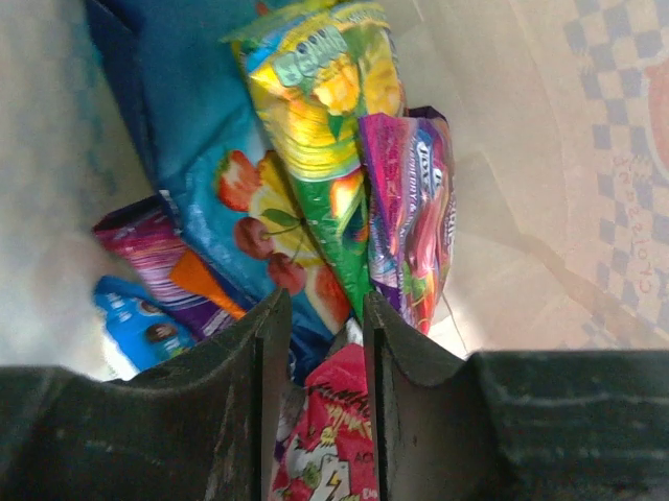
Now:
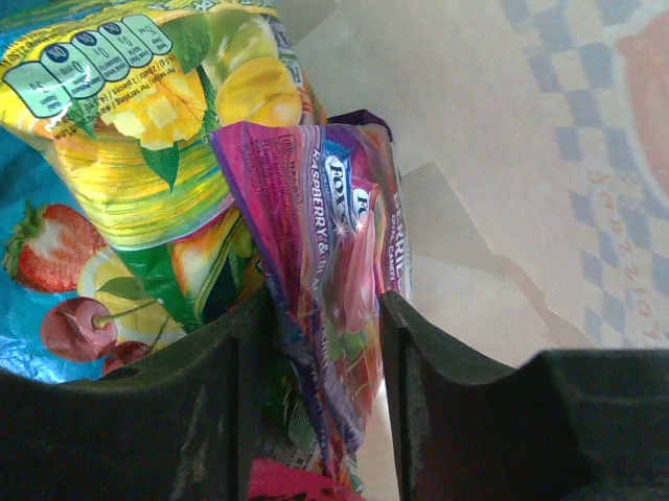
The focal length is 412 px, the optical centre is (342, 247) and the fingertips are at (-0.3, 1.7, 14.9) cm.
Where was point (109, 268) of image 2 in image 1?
[265, 201]
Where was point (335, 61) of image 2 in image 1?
[412, 64]
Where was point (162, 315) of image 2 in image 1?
[298, 240]
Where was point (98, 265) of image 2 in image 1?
[259, 198]
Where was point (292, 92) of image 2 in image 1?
[396, 86]
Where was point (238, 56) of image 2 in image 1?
[374, 57]
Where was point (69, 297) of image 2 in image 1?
[245, 216]
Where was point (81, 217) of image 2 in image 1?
[249, 162]
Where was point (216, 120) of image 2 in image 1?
[363, 100]
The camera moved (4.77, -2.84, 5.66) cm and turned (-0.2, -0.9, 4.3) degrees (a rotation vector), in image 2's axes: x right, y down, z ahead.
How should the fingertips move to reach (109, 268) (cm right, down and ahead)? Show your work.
In image 1: (265, 201)
Lens distortion: small
Without the rotation = (265, 201) rotated by (0.2, 0.9, -4.3) degrees = (268, 205)
Disparity in x = 268 - 109 = 159 px
Pixels from centre = 268 - 342 = -74 px
Depth = (focal length * move right - pixels from centre * move ahead) / disparity = (412 * 4.77 - (-74) * 5.66) / 159 = (1965.24 - (-418.84)) / 159 = 2384.08 / 159 = 15.0 cm
Right of the camera = (x - centre x) * depth / focal length = (109 - 342) * 15.0 / 412 = -8.5 cm
Down from the camera = (y - centre y) * depth / focal length = (268 - 247) * 15.0 / 412 = 0.8 cm
From the fingertips = (right, down, depth) - fingertips = (-8.5, 0.8, 15.0) - (-0.3, 1.7, 14.9) = (-8.2, -0.9, 0.1) cm
If I closed now, would that point be between the fingertips? no
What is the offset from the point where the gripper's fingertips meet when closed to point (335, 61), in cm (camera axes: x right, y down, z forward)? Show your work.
In image 1: (412, 64)
Lens distortion: small
Without the rotation = (412, 64) rotated by (0.2, 0.9, -4.3) degrees = (405, 57)
Disparity in x = 405 - 335 = 70 px
Pixels from centre = 405 - 342 = 63 px
Depth = (focal length * move right - pixels from centre * move ahead) / disparity = (412 * 4.77 - 63 * 5.66) / 70 = (1965.24 - 356.58) / 70 = 1608.66 / 70 = 23.0 cm
Right of the camera = (x - centre x) * depth / focal length = (335 - 342) * 23.0 / 412 = -0.4 cm
Down from the camera = (y - centre y) * depth / focal length = (61 - 247) * 23.0 / 412 = -10.4 cm
From the fingertips = (right, down, depth) - fingertips = (-0.4, -10.4, 23.0) - (-0.3, 1.7, 14.9) = (-0.1, -12.1, 8.1) cm
If I closed now, would that point be between the fingertips? no
